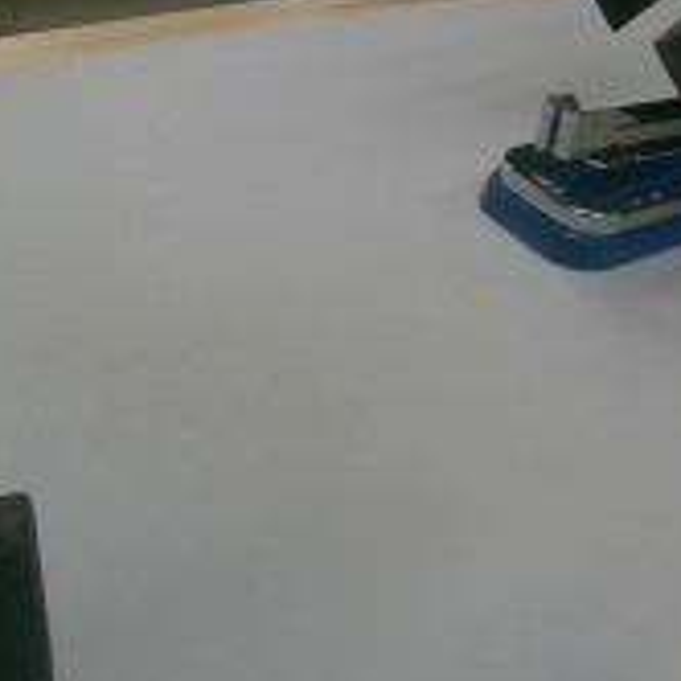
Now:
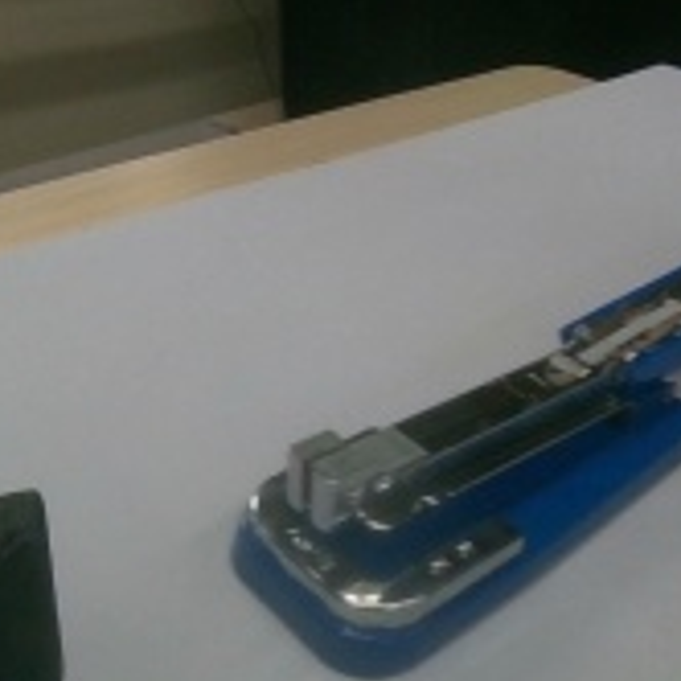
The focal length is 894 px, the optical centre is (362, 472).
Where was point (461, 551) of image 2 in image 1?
[653, 197]
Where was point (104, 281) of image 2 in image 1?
[367, 47]
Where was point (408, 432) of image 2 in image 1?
[622, 110]
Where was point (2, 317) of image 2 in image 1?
[293, 62]
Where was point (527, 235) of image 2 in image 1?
out of view
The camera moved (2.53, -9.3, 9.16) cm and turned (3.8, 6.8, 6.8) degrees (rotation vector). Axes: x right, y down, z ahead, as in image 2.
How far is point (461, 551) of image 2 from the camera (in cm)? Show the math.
Same point in image 1: (653, 197)
Lens distortion: small
Corrected for the turn = (653, 197) rotated by (-3.8, -6.8, -6.8) degrees = (506, 243)
Parallax in y = 243 - 551 = -308 px
Pixels from centre = 243 - 472 = -229 px
Depth = (focal length * move down - pixels from centre * move ahead) / parallax = (894 * (-9.3) - (-229) * 9.16) / (-308) = (-8314.2 - (-2097.64)) / (-308) = -6216.56 / (-308) = 20.2 cm
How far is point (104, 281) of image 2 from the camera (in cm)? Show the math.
Same point in image 1: (367, 47)
Lens distortion: small
Corrected for the turn = (367, 47) rotated by (-3.8, -6.8, -6.8) degrees = (216, 122)
Parallax in y = 122 - 281 = -159 px
Pixels from centre = 122 - 472 = -350 px
Depth = (focal length * move down - pixels from centre * move ahead) / parallax = (894 * (-9.3) - (-350) * 9.16) / (-159) = (-8314.2 - (-3206)) / (-159) = -5108.2 / (-159) = 32.1 cm
